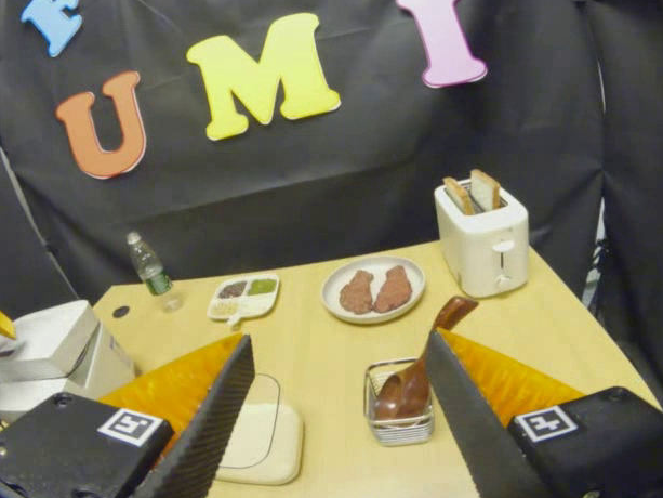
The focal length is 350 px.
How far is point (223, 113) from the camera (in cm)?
85.7
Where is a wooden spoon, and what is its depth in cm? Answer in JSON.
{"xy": [401, 401], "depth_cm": 32.4}
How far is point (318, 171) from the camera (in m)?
0.882
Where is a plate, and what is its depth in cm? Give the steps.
Location: (378, 263)
Edge pixels: (322, 289), (423, 289)
Size in pixels = 423 − 322 = 101 px
Actual size ≈ 20.2 cm
Distance = focal length × actual size / size in pixels = 350 × 20.2 / 101 = 70.0 cm
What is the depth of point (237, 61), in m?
0.816
